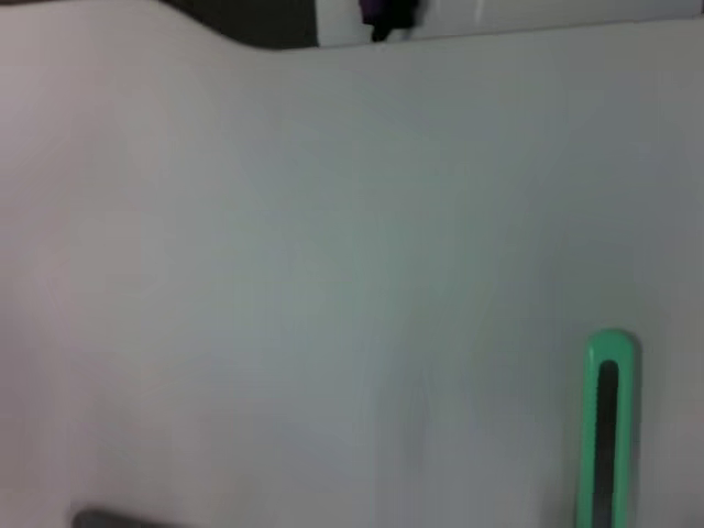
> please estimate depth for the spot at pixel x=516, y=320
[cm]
23.6 cm.
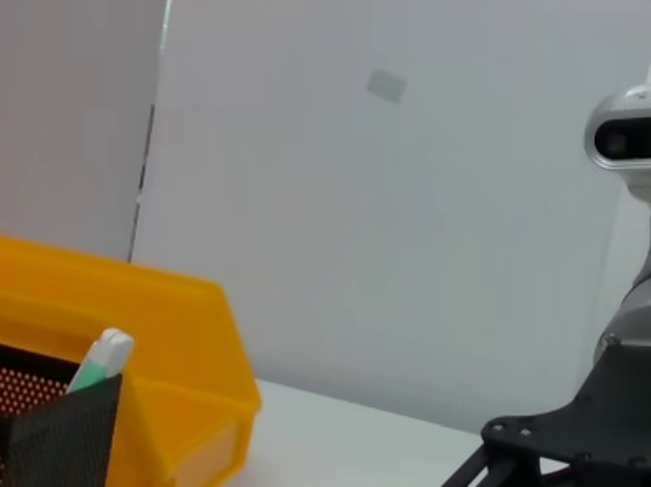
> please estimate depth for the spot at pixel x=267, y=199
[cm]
85.7 cm.
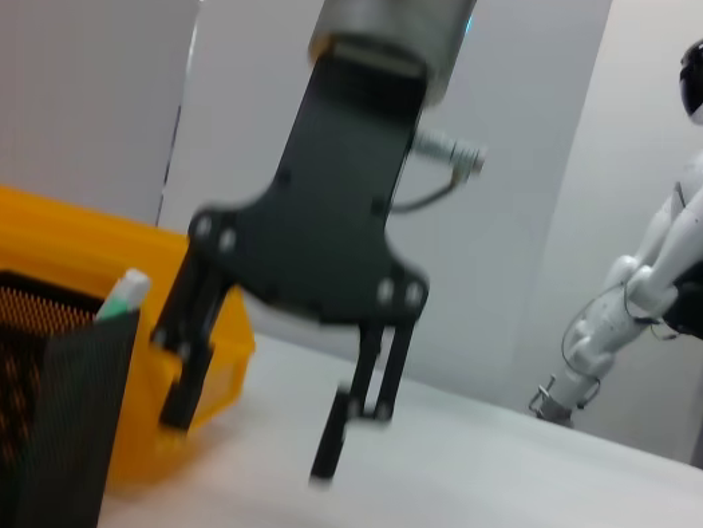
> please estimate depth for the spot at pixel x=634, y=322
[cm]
182.0 cm.
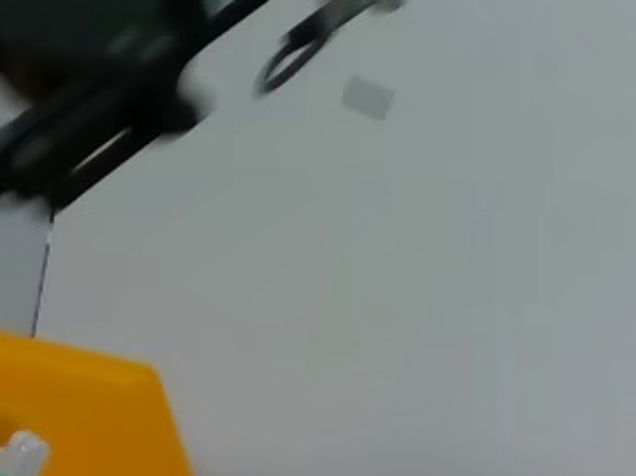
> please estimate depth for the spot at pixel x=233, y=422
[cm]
88.2 cm.
